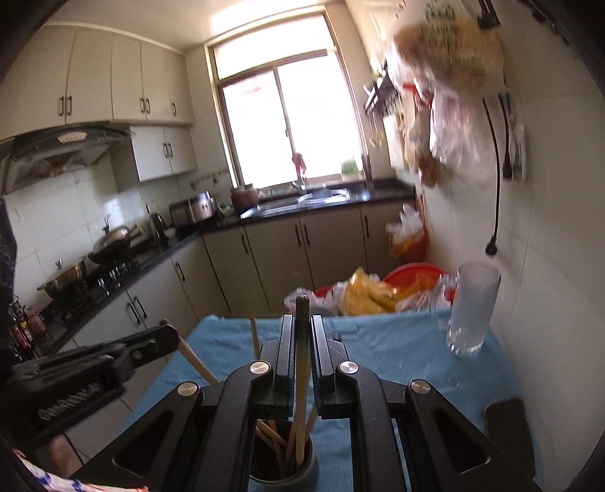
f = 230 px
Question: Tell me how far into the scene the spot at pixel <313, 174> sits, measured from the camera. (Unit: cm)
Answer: 187.8 cm

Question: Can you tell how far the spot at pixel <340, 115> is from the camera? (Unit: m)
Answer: 1.616 m

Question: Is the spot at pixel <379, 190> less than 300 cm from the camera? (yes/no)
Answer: yes

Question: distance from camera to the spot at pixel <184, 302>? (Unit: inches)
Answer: 52.5 in

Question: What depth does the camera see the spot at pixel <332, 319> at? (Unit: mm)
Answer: 518 mm

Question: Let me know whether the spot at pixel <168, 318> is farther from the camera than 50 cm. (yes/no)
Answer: yes

